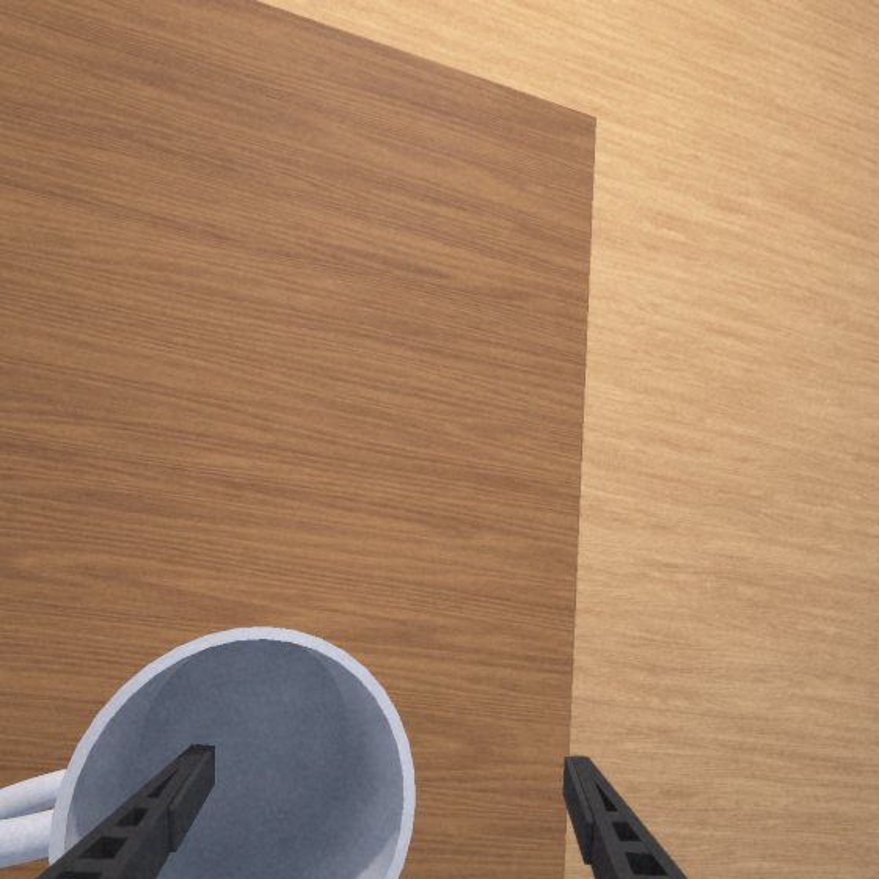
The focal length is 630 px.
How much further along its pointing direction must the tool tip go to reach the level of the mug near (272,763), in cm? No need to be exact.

Roughly 7 cm.

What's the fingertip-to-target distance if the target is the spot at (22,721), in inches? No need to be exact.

Looks like 6 in.

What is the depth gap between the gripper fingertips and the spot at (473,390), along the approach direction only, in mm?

157 mm along the approach axis.

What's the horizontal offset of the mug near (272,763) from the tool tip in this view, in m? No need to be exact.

For the mug near (272,763): 0.05 m to the left.

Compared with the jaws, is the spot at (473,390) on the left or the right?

Confirmed: right.

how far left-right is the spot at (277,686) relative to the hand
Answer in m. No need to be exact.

My estimate is 0.05 m to the left.

